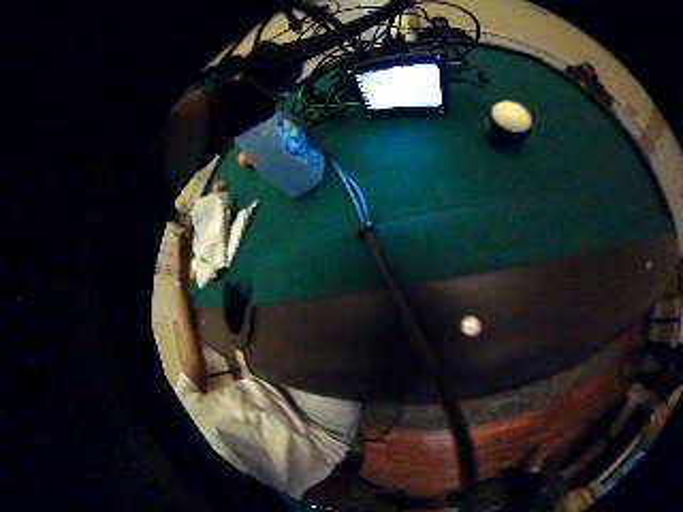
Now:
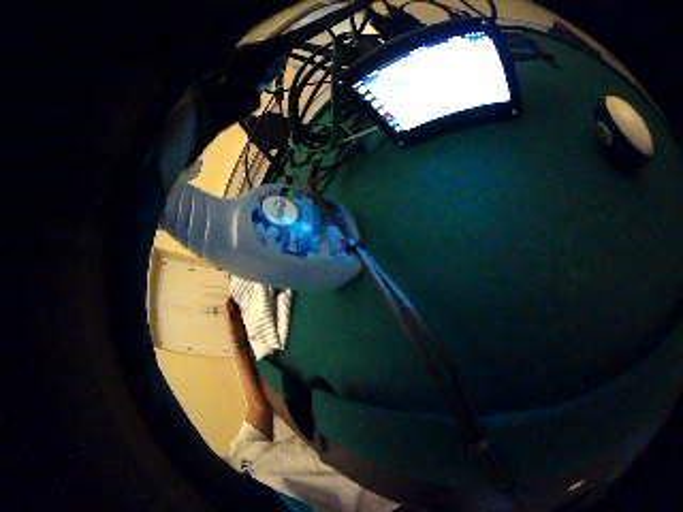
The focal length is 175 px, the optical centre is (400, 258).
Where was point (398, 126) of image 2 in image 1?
[369, 106]
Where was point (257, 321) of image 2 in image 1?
[210, 239]
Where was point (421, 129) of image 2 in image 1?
[381, 111]
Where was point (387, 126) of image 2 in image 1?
[363, 104]
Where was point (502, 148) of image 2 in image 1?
[427, 131]
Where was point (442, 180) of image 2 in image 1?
[384, 142]
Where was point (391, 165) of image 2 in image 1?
[357, 129]
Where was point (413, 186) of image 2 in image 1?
[366, 143]
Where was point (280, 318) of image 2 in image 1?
[234, 235]
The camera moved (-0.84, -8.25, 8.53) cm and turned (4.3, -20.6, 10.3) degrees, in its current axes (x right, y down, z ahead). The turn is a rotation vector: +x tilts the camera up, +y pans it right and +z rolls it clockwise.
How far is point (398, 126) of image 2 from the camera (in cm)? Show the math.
In image 1: (369, 106)
Lens distortion: too large to triangulate
Depth by eye ≈ 14.6 cm
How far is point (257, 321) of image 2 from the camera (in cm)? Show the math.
In image 1: (210, 239)
Lens distortion: too large to triangulate
Depth by eye ≈ 27.8 cm
